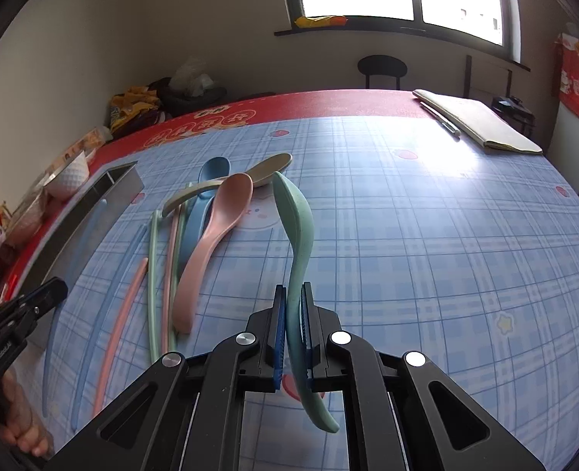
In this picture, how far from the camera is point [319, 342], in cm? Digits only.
7.6
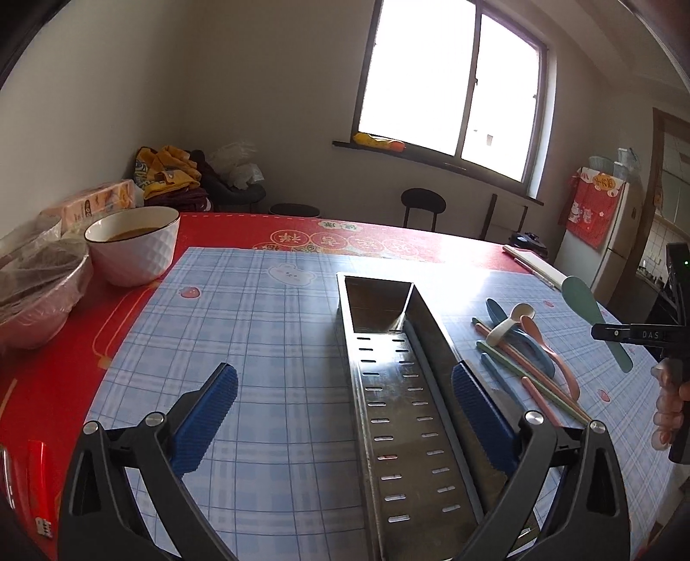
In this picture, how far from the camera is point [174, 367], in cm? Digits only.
18.5
